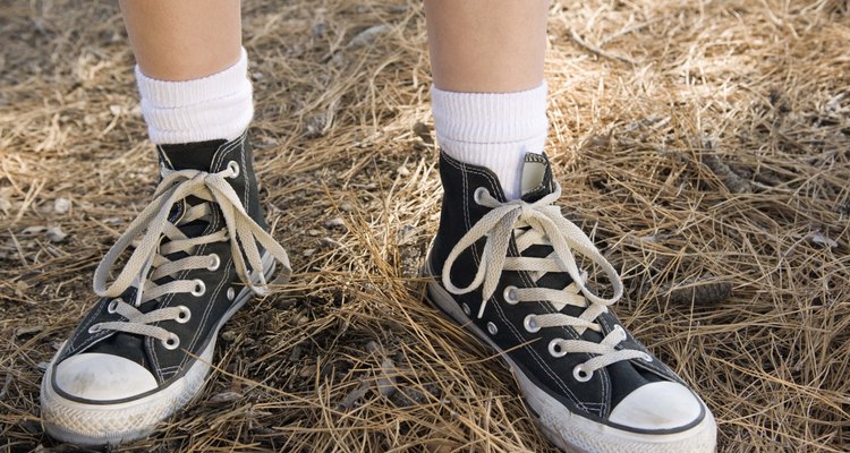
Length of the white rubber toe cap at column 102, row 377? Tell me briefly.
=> About 6.8 cm.
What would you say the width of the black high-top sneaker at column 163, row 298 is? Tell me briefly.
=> Looks like 9.8 cm.
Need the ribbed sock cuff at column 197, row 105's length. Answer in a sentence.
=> I make the ribbed sock cuff at column 197, row 105 about 8.0 cm.
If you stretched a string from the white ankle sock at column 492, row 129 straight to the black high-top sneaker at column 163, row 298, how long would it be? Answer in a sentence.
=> That's roughly 26.8 cm.
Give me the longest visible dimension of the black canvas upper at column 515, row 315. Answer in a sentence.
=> It comes to about 23.5 cm.
